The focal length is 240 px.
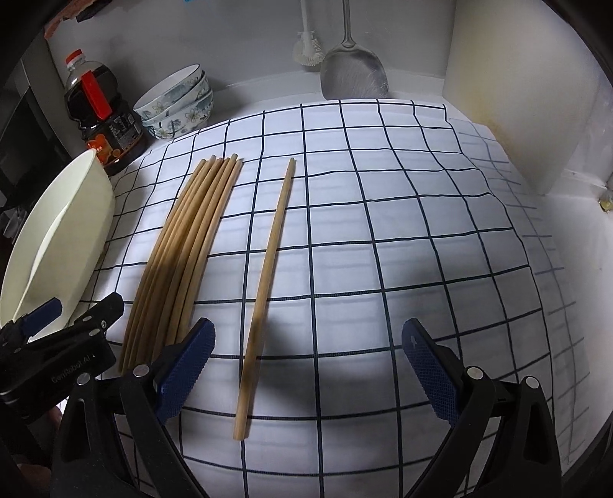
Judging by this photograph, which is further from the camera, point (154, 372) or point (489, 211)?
point (489, 211)

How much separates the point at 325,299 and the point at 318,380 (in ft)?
0.17

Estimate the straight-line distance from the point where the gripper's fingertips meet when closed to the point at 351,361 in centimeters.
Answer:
3.4

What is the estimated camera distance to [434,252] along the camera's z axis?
15.8 cm

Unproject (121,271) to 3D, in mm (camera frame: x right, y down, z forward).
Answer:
(-185, 10, 180)

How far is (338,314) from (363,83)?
0.29m

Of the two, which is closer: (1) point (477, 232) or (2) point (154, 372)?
(2) point (154, 372)

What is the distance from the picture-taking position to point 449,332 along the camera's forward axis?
129 millimetres

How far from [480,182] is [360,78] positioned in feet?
0.65

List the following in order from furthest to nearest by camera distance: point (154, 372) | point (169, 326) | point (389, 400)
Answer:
point (169, 326) → point (389, 400) → point (154, 372)

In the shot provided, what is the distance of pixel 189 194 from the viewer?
21.3 cm

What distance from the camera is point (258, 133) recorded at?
0.24 meters

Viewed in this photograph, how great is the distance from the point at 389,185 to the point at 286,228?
0.10 meters

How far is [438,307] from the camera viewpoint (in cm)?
13.8

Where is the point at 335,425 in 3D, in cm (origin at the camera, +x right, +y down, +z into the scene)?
(1.6, 9.4, 11.1)

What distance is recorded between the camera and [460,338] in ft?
0.41

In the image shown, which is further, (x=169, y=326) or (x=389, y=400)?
(x=169, y=326)

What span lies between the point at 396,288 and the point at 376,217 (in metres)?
0.06

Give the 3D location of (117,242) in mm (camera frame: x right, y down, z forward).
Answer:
(-215, -21, 201)

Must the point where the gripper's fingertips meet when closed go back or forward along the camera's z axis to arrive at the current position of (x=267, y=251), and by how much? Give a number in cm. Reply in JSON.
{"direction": "forward", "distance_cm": 4.0}

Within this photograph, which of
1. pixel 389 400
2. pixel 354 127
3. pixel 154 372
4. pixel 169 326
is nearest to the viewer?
pixel 154 372

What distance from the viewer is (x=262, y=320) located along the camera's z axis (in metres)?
0.15

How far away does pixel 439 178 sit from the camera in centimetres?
19.1

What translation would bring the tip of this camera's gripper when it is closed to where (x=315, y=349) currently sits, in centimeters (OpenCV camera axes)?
(0.3, 1.7, 0.6)

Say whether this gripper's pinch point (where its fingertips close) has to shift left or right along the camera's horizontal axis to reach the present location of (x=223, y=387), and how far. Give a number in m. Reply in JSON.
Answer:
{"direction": "left", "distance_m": 0.055}

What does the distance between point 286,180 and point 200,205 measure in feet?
0.28

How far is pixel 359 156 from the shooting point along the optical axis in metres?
0.22
